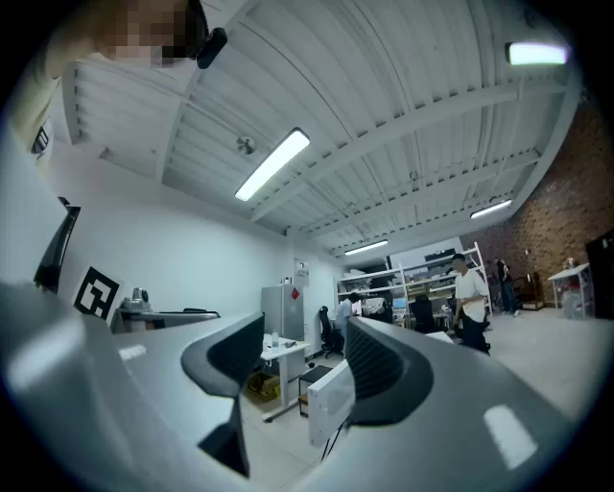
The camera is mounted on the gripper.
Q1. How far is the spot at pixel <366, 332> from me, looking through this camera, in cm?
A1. 6.9 cm

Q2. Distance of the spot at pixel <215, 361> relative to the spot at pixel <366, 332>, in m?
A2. 0.076 m

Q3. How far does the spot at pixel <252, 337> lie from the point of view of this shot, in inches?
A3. 3.0 in

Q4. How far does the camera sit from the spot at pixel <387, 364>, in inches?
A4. 2.0 in

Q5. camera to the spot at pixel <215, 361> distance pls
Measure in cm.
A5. 4.7 cm

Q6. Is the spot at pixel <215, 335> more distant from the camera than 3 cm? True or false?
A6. true

